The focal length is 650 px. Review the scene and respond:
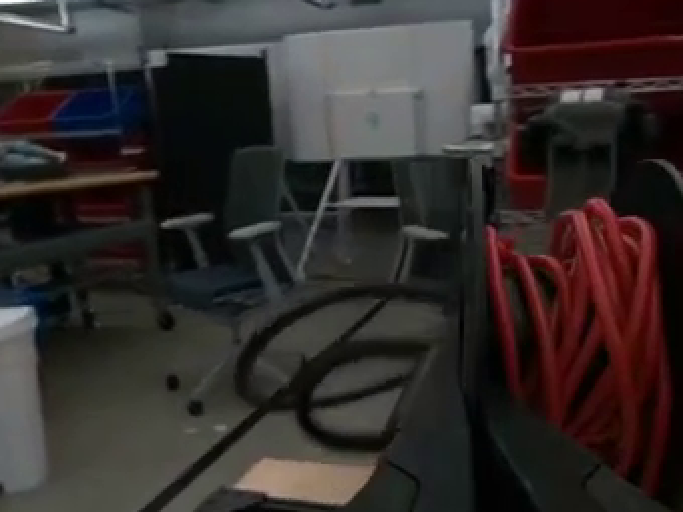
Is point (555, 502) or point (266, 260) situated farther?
point (266, 260)

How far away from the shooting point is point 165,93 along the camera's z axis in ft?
15.325

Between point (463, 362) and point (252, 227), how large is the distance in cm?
276.9

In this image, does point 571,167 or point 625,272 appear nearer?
point 625,272

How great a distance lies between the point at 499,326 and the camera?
10.8 cm

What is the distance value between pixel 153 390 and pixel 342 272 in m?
2.126

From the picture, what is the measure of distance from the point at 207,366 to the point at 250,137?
1883 mm

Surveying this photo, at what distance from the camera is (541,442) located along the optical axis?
2.99 inches

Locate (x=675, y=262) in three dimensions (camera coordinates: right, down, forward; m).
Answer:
(0.061, 0.001, 0.113)

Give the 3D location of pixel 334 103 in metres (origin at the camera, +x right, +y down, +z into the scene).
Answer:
(-0.037, -1.157, 5.093)

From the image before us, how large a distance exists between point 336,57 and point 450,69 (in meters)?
0.877

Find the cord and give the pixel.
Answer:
(591, 336)

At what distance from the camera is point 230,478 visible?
7.582 ft

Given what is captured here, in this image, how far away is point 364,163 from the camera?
17.271 ft

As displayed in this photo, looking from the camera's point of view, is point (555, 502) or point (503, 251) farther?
point (503, 251)

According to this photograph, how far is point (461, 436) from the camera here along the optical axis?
0.256ft

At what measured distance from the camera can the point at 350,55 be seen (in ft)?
16.502

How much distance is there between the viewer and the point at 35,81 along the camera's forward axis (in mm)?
5515
